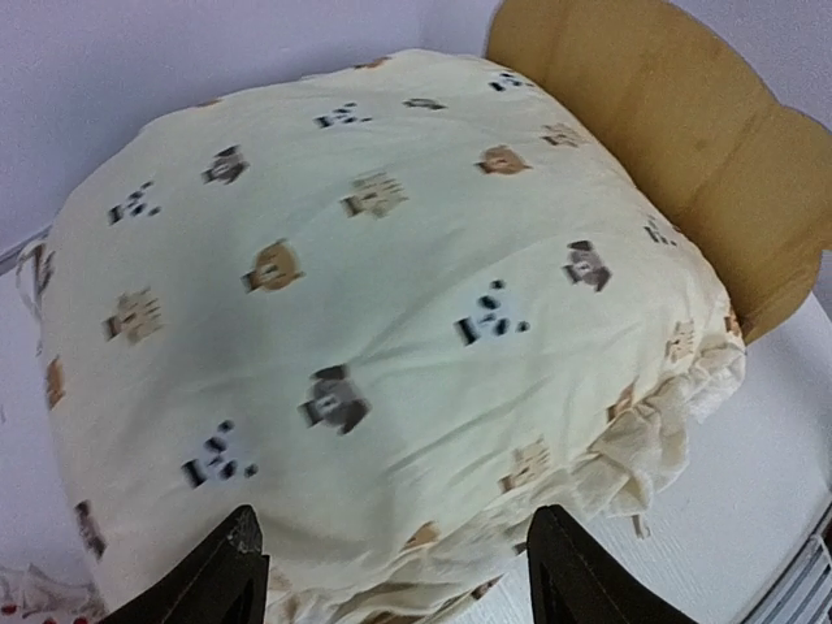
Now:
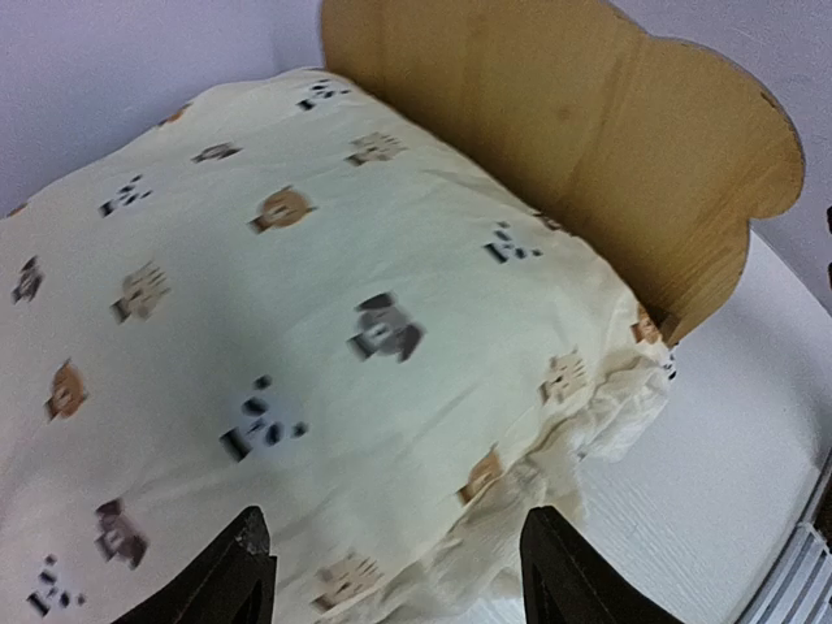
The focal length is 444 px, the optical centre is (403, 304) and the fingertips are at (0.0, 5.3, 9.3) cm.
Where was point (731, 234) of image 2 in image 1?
[807, 260]
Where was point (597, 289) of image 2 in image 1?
[708, 281]
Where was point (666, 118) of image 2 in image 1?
[775, 168]
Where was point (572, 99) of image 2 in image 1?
[710, 136]
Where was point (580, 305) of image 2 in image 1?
[699, 289]
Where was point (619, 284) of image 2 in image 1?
[720, 283]
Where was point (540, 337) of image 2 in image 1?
[675, 302]
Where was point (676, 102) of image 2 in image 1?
[786, 157]
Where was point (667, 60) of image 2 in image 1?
[788, 125]
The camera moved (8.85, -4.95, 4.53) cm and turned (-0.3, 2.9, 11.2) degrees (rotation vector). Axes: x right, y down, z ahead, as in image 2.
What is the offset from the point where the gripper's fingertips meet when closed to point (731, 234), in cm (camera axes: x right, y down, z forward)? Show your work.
In image 1: (807, 260)
Lens distortion: too large to triangulate
Depth by eye ≈ 18.9 cm
Right of the camera ≈ 17.4 cm
Down from the camera ≈ -3.7 cm
From the fingertips = (right, down, depth) − fingertips = (17.4, -3.7, 18.9) − (0.0, 5.3, 9.3) = (17.4, -9.0, 9.6) cm
Is that point where the fingertips would close? no
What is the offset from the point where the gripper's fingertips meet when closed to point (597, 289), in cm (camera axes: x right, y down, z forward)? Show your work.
In image 1: (708, 281)
Lens distortion: too large to triangulate
Depth by eye ≈ 22.8 cm
Right of the camera ≈ 10.7 cm
Down from the camera ≈ -0.9 cm
From the fingertips = (right, down, depth) − fingertips = (10.7, -0.9, 22.8) − (0.0, 5.3, 9.3) = (10.7, -6.2, 13.5) cm
Is that point where the fingertips would close? no
